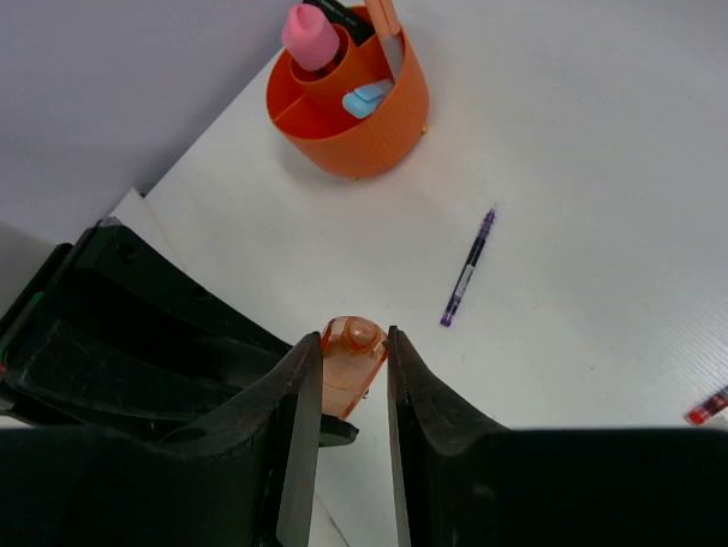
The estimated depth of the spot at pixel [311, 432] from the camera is 0.117 m.
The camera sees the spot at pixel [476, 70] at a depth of 0.486 m.
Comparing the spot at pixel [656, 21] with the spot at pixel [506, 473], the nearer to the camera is the spot at pixel [506, 473].
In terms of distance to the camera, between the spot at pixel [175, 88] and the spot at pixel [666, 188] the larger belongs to the spot at pixel [175, 88].
